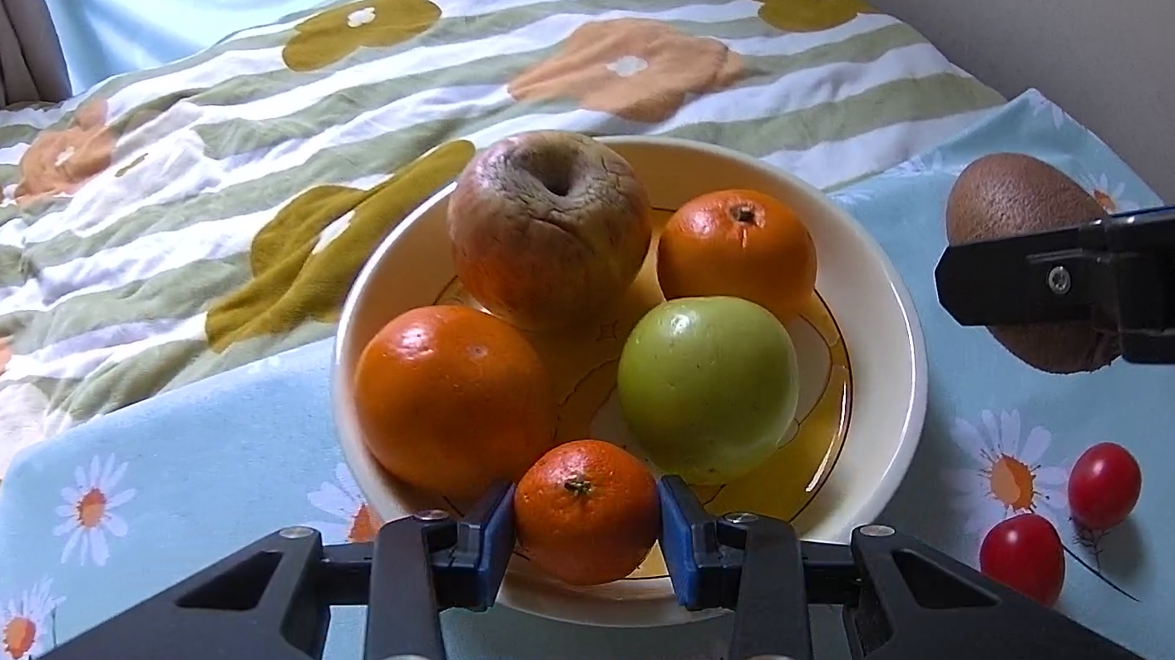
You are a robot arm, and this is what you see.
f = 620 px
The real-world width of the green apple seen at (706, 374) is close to 5.2 cm.
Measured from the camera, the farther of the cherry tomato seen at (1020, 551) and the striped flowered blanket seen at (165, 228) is the striped flowered blanket.
